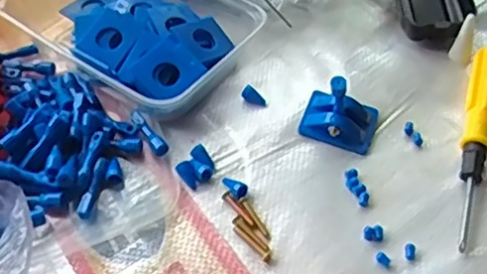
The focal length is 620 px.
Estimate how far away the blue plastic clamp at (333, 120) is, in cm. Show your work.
Endpoints: (307, 103), (377, 126)
True size ≈ 4.6 cm
Size in the image = √((377 − 307)² + (126 − 103)²) = 74 px
Distance = focal length × true size / size in the image = 620 × 4.6 / 74 = 38.5 cm
